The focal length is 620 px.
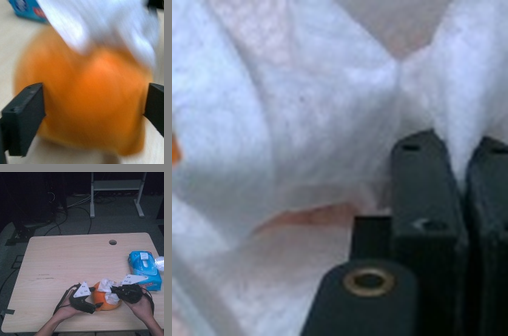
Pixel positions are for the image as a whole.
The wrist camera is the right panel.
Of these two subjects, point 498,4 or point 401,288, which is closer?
point 401,288

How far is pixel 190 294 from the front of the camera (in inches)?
4.41

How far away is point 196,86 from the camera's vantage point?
11.8cm

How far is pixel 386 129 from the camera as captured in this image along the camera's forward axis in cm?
11.3

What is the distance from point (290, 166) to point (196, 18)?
0.132ft

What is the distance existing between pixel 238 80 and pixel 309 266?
3.6 centimetres

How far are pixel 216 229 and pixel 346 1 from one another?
55 millimetres

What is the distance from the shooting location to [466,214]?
9.2cm

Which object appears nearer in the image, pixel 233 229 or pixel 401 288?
pixel 401 288

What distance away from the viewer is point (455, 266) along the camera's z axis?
75mm

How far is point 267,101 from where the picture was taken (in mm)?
108

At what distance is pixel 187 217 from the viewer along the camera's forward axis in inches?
4.81

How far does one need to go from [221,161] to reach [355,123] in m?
0.024

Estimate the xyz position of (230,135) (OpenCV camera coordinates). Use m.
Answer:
(-0.019, -0.006, 0.108)

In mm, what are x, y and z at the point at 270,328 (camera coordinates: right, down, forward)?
(-12, 27, 108)

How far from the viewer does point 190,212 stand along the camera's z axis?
12.1cm

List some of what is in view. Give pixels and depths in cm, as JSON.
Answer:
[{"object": "tissue", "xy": [355, 38], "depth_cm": 11.5}]
